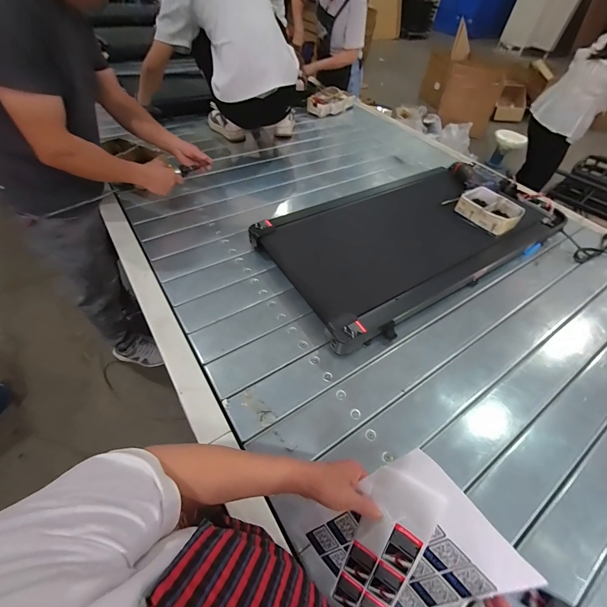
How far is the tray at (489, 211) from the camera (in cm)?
100.5
